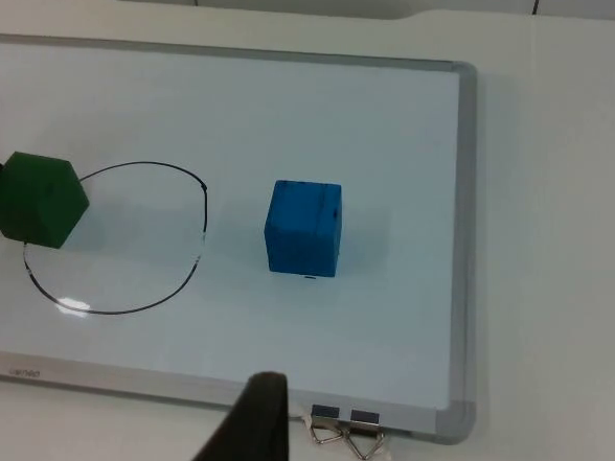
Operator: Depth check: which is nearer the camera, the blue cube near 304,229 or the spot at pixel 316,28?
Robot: Should be the blue cube near 304,229.
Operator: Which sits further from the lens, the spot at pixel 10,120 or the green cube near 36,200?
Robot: I'd go with the spot at pixel 10,120.
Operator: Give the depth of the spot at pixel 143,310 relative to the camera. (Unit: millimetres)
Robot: 458 millimetres, roughly.
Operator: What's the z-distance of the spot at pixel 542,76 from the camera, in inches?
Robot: 24.7 inches from the camera.
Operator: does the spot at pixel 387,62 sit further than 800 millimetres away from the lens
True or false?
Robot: False.
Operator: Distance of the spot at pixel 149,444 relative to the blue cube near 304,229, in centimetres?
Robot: That's roughly 17.0 centimetres.
